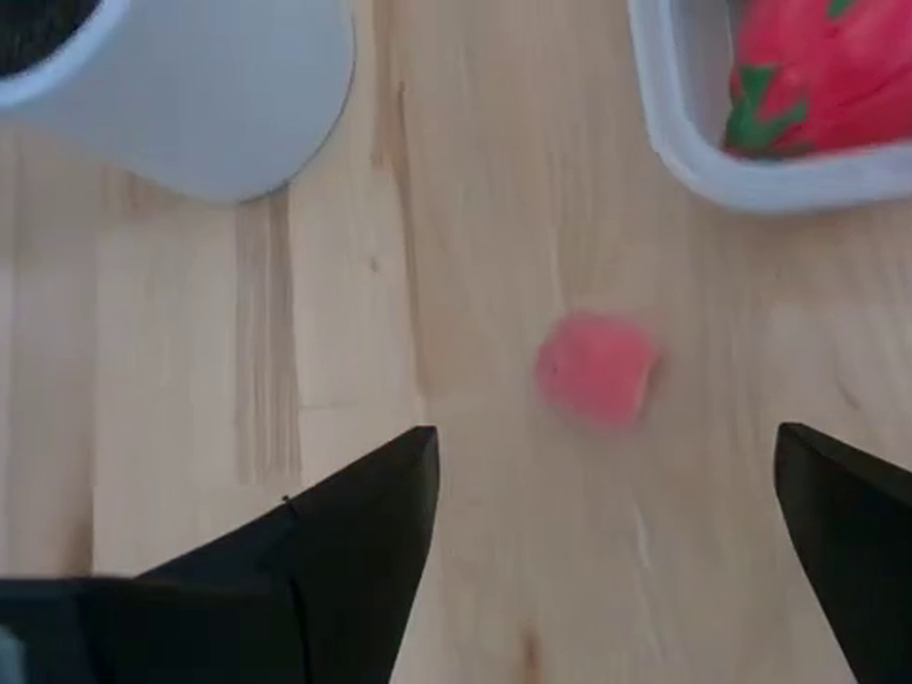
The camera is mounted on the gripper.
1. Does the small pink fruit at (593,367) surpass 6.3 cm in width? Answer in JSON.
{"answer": false}
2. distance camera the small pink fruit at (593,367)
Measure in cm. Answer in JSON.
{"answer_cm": 14.9}
